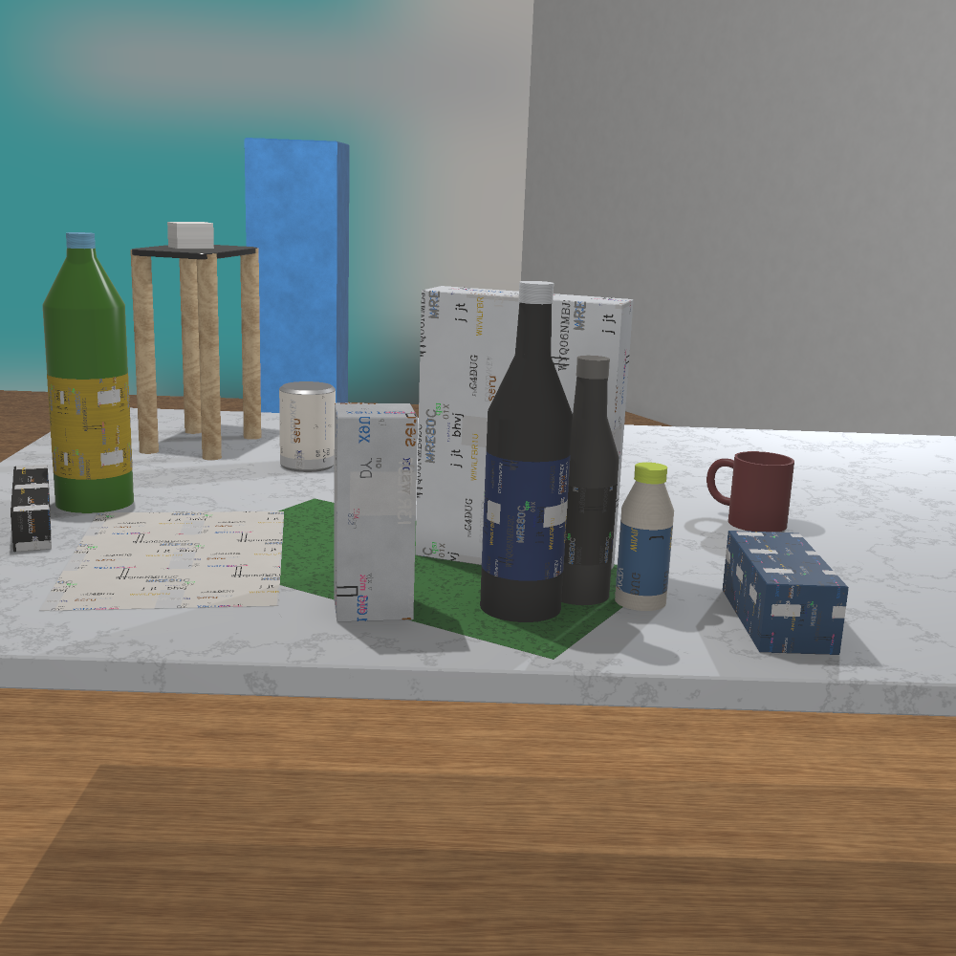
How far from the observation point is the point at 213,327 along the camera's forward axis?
1.48m

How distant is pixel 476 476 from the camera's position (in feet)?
3.71

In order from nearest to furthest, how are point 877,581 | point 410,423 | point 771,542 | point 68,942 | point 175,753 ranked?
1. point 410,423
2. point 771,542
3. point 877,581
4. point 68,942
5. point 175,753

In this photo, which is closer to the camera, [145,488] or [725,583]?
[725,583]

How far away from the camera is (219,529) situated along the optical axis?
123.7 cm

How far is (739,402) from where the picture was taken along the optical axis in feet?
16.42

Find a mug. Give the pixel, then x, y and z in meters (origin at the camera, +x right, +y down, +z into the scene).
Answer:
(756, 489), at (0.322, 0.014, 1.288)

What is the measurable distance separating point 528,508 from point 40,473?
2.020ft

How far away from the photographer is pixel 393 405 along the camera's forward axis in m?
1.00

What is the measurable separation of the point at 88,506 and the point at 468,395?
1.569ft

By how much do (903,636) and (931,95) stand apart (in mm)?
3577

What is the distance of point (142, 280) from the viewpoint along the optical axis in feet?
4.87

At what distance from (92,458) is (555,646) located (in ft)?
2.00

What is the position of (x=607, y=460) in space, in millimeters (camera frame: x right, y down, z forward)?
(119, -16, 1025)

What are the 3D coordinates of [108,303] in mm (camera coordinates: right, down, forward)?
(-409, -193, 1235)

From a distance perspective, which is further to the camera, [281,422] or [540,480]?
[281,422]

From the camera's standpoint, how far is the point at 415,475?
97.1 centimetres

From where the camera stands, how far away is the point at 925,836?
80.52 inches
